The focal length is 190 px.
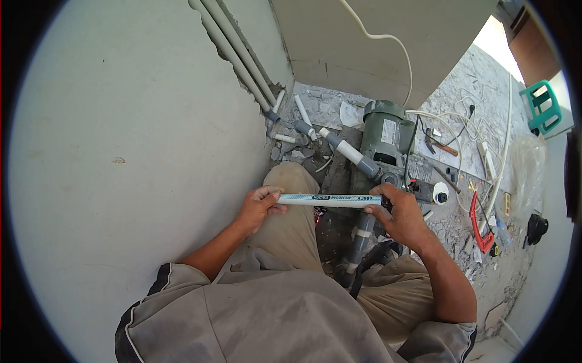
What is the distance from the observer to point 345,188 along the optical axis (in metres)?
0.67

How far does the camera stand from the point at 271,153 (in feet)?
2.64

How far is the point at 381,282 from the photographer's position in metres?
0.49

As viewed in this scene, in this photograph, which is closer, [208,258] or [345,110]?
[208,258]

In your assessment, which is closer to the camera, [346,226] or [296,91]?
[346,226]

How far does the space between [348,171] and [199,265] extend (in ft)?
1.86

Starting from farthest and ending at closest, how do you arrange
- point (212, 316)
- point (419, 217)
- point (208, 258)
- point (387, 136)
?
point (387, 136) → point (208, 258) → point (419, 217) → point (212, 316)

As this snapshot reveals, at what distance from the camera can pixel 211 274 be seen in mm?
353

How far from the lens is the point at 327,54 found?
2.520ft

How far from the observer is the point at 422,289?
0.30 metres

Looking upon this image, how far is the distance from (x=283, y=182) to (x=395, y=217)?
0.37 metres

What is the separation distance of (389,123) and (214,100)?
493 mm

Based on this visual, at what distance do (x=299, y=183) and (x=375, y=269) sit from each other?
1.453 ft

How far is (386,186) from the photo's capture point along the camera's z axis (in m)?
0.31

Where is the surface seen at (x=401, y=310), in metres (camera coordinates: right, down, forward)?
(0.246, 0.310, 0.290)

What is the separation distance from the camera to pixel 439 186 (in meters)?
0.61

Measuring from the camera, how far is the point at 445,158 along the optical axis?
0.66 meters

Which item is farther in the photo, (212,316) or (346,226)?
(346,226)

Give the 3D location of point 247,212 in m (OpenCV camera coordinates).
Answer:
(-0.109, 0.085, 0.417)

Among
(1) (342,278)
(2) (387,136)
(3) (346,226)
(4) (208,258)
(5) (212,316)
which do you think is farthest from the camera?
(3) (346,226)

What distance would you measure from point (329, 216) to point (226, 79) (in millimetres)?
633

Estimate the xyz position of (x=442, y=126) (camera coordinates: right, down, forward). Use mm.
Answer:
(737, -244, 685)

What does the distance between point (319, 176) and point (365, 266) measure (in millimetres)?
429
